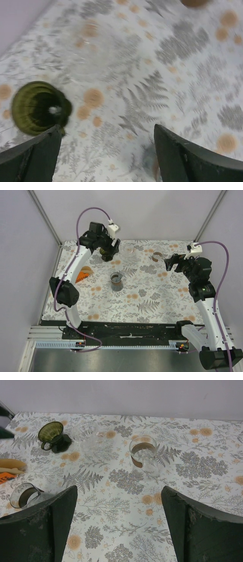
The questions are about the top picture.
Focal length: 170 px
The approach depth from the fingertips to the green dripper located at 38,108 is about 16.4 cm.
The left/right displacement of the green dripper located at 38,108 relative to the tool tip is 15.5 cm to the left.
